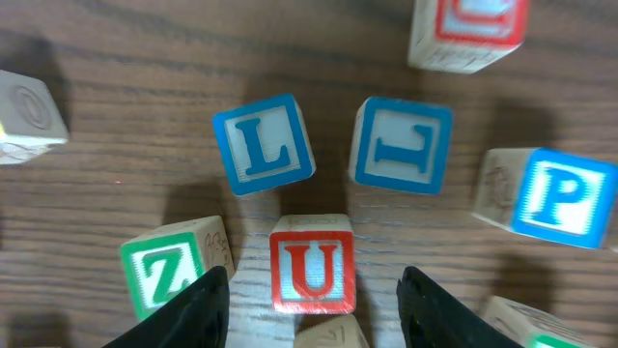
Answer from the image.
The gap from the gripper tips to the blue block seen at (567, 191) is around 3.7 inches.
The gap from the gripper tips to the cube seen at (402, 129) is around 2.4 inches.
